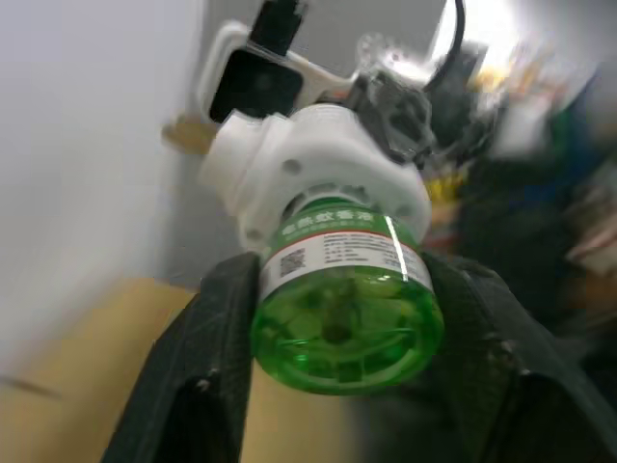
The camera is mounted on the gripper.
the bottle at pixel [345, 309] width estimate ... 3.9 centimeters
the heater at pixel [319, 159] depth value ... 10.9 centimeters
